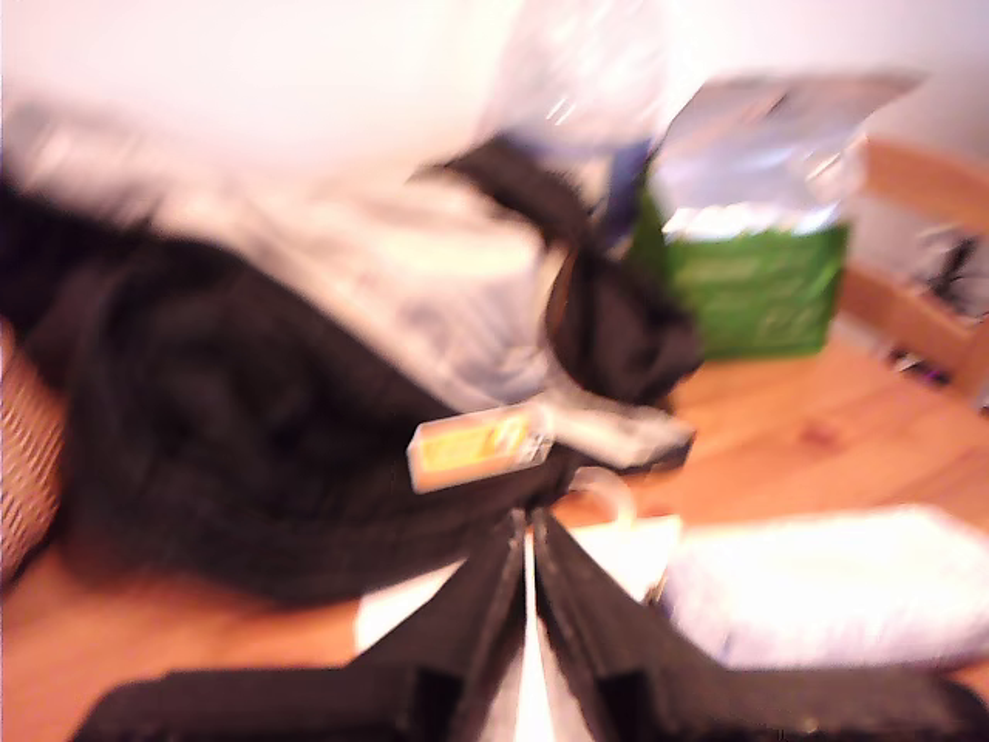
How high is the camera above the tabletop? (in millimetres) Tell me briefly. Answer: The camera is at 327 millimetres.
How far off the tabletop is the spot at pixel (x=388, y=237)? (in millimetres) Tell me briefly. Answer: It's 140 millimetres up.
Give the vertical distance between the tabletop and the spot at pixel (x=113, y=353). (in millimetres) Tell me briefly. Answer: Its height is 125 millimetres.
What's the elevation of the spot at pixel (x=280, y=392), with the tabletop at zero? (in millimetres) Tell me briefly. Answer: Its height is 88 millimetres.
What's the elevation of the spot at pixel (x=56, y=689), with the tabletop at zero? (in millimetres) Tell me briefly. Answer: It's 0 millimetres up.
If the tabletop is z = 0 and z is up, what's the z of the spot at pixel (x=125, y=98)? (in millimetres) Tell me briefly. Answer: It's 209 millimetres up.
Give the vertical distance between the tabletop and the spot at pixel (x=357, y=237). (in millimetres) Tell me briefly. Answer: It's 144 millimetres up.
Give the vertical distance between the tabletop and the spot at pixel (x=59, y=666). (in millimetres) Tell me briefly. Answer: It's 0 millimetres up.
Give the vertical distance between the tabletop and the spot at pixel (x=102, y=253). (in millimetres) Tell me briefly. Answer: Its height is 135 millimetres.
